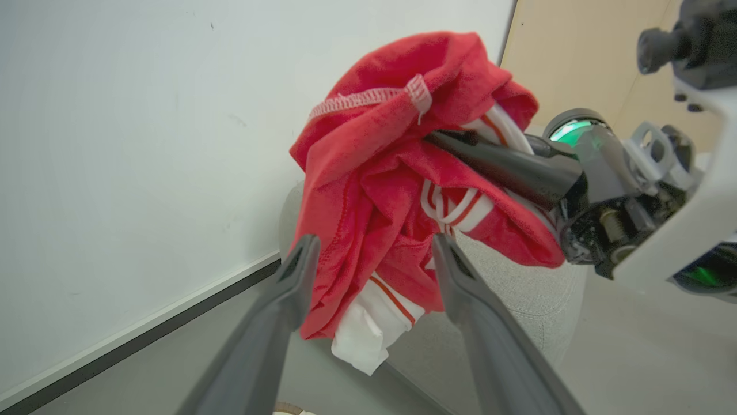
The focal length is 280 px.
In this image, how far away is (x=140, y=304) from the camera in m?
0.563

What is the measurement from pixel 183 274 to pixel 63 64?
0.421 meters

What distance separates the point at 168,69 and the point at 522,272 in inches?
25.28

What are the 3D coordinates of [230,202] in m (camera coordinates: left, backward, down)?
(0.312, -0.635, -0.037)

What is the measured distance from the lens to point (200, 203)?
582 millimetres

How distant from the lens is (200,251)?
623 mm

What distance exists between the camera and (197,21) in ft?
1.498

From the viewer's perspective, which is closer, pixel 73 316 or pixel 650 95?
pixel 73 316

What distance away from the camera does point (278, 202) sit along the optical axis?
73.9cm

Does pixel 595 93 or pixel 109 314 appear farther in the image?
pixel 595 93

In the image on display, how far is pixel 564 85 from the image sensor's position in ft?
4.137

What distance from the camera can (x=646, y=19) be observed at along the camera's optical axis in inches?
39.47

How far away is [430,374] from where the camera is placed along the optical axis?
0.438 m

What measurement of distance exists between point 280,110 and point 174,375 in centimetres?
61.3

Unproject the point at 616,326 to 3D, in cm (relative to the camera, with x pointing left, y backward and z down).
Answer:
(-66.2, -72.5, 28.8)

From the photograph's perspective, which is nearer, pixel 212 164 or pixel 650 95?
pixel 212 164

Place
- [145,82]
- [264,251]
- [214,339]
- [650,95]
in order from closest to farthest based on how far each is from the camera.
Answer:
1. [145,82]
2. [214,339]
3. [264,251]
4. [650,95]

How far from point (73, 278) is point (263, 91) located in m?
0.484

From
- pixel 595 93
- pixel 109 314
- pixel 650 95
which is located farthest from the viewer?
pixel 595 93

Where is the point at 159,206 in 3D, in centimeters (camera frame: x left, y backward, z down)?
(39.4, -52.2, -2.3)

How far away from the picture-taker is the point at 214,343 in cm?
63.4

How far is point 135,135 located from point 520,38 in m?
1.562

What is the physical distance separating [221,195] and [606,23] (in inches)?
61.36
